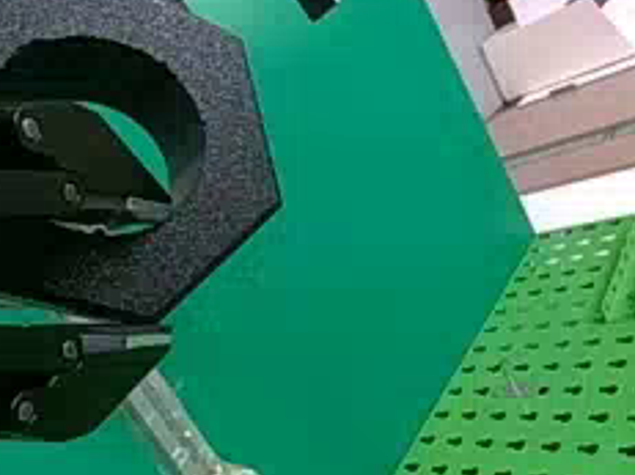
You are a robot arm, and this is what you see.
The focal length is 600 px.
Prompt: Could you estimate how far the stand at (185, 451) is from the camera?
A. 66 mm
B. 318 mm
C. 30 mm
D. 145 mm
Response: B

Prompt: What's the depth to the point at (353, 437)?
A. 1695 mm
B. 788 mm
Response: B

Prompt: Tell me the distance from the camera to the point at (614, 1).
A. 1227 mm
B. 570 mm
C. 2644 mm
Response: C

